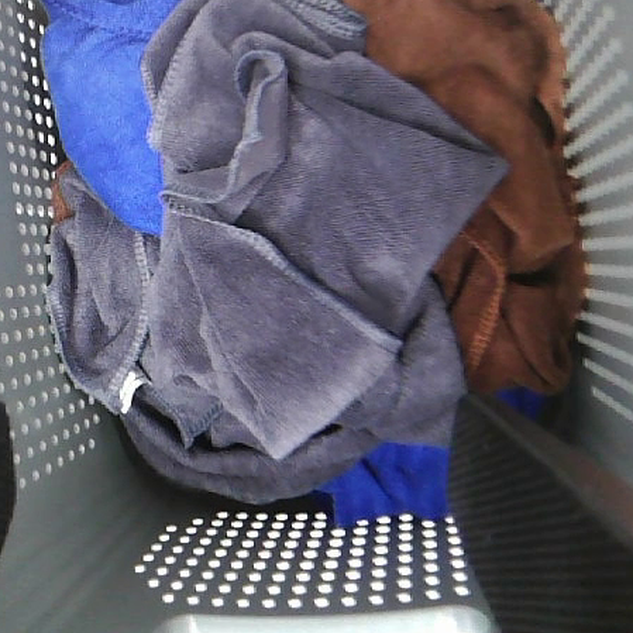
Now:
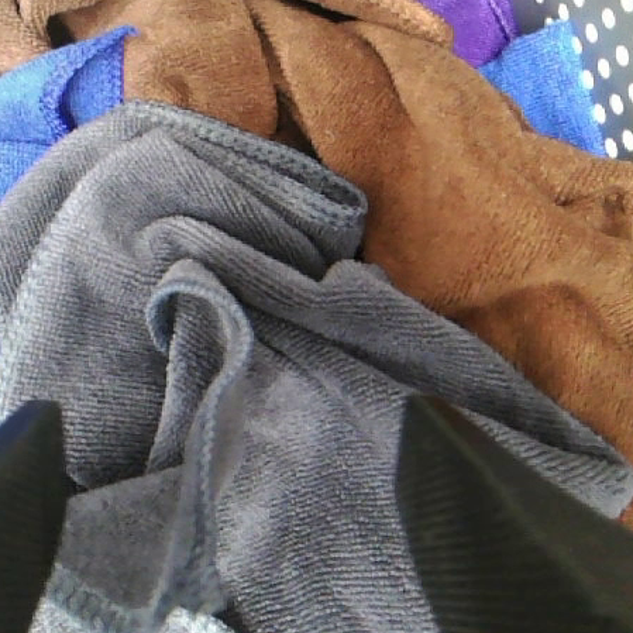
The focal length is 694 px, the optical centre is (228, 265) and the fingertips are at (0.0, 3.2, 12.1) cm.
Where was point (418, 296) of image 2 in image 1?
[391, 74]
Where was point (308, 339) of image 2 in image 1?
[324, 97]
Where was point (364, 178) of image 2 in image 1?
[368, 11]
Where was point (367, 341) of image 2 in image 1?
[356, 94]
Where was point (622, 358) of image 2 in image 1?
[507, 105]
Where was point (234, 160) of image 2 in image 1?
[290, 0]
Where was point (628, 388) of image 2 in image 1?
[511, 122]
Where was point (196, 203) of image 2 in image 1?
[265, 23]
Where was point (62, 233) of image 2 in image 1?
[191, 37]
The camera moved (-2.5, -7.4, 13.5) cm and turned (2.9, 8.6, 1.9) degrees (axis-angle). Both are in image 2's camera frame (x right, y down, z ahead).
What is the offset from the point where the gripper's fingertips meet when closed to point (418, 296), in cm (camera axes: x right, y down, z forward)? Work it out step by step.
Same point in image 1: (391, 74)
Lens distortion: small
With the camera's turn undone = (391, 74) rotated by (-2.9, -8.6, -1.9) degrees = (277, 112)
Shift in y = 112 - 296 = -184 px
Pixels from centre = 112 - 265 = -153 px
Depth = (focal length × move down - pixels from centre × move ahead) / shift = (694 × (-7.4) - (-153) × 13.5) / (-184) = (-5135.6 - (-2065.5)) / (-184) = -3070.1 / (-184) = 16.7 cm
Right of the camera = (x - centre x) × depth / focal length = (418 - 228) × 16.7 / 694 = 4.6 cm
Down from the camera = (y - centre y) × depth / focal length = (296 - 265) × 16.7 / 694 = 0.7 cm
From the fingertips = (right, down, depth) - fingertips = (4.6, 0.7, 16.7) - (0.0, 3.2, 12.1) = (4.6, -2.5, 4.6) cm
Between the fingers? no
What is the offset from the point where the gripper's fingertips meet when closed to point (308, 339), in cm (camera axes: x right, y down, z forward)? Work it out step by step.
Same point in image 1: (324, 97)
Lens distortion: small
With the camera's turn undone = (324, 97) rotated by (-2.9, -8.6, -1.9) degrees = (214, 134)
Shift in y = 134 - 339 = -205 px
Pixels from centre = 134 - 265 = -131 px
Depth = (focal length × move down - pixels from centre × move ahead) / shift = (694 × (-7.4) - (-131) × 13.5) / (-205) = (-5135.6 - (-1768.5)) / (-205) = -3367.1 / (-205) = 16.4 cm
Right of the camera = (x - centre x) × depth / focal length = (308 - 228) × 16.4 / 694 = 1.9 cm
Down from the camera = (y - centre y) × depth / focal length = (339 - 265) × 16.4 / 694 = 1.7 cm
From the fingertips = (right, down, depth) - fingertips = (1.9, 1.7, 16.4) - (0.0, 3.2, 12.1) = (1.9, -1.5, 4.3) cm
Between the fingers? no
